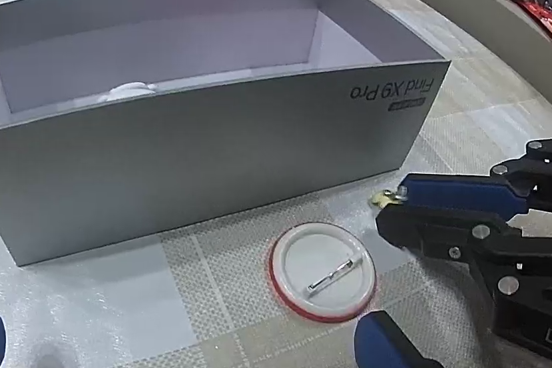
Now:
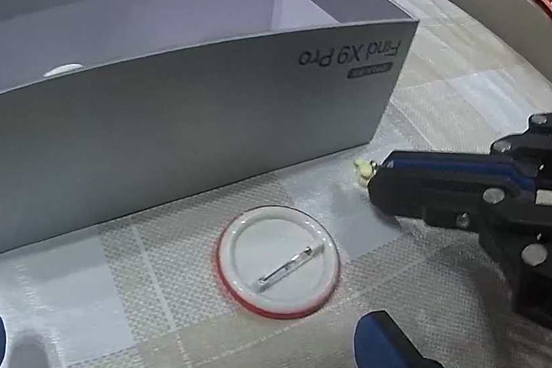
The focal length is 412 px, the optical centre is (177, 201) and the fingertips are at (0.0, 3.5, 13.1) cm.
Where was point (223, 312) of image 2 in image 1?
[276, 315]
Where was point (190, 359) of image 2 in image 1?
[247, 357]
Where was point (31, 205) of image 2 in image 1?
[102, 212]
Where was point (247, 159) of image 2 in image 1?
[294, 179]
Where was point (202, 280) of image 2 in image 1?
[256, 286]
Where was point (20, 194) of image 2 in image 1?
[93, 201]
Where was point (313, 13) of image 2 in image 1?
[355, 48]
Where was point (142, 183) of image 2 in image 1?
[200, 197]
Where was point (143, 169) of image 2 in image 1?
[206, 184]
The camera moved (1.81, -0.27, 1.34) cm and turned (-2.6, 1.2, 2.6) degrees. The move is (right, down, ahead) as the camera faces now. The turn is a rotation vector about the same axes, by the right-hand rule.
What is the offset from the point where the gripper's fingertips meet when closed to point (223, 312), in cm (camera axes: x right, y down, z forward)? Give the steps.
Match in image 1: (276, 315)
Lens distortion: too large to triangulate
Estimated depth ≈ 12.4 cm
Right of the camera = (x − centre x) × depth ÷ focal length = (223 − 177) × 12.4 ÷ 412 = 1.4 cm
Down from the camera = (y − centre y) × depth ÷ focal length = (312 − 201) × 12.4 ÷ 412 = 3.3 cm
Offset = (right, down, depth) − fingertips = (1.4, 3.3, 12.4) − (0.0, 3.5, 13.1) = (1.4, -0.2, -0.7) cm
If I closed now, would that point be between the fingertips? yes
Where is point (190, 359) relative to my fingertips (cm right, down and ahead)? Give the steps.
Match in image 1: (247, 357)
Lens distortion: small
Corrected for the turn = (247, 357) rotated by (2.6, -1.2, -2.6) degrees = (244, 332)
Disparity in x = 244 − 190 = 54 px
Pixels from centre = 244 − 177 = 67 px
Depth = (focal length × move right − pixels from centre × move ahead) ÷ disparity = (412 × 1.81 − 67 × 1.34) ÷ 54 = (745.72 − 89.78) ÷ 54 = 655.94 ÷ 54 = 12.1 cm
Right of the camera ≈ 0.4 cm
Down from the camera ≈ 4.9 cm
Offset = (right, down, depth) − fingertips = (0.4, 4.9, 12.1) − (0.0, 3.5, 13.1) = (0.4, 1.4, -1.0) cm
If I closed now, would that point be between the fingertips? maybe
